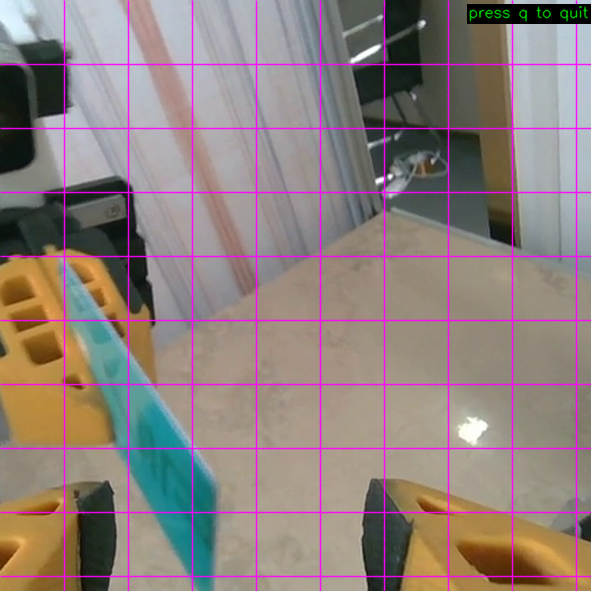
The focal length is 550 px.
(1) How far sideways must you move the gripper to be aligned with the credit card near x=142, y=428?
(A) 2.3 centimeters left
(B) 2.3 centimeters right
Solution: A
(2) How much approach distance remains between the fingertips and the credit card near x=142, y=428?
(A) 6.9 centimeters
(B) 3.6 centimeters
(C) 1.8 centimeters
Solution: B
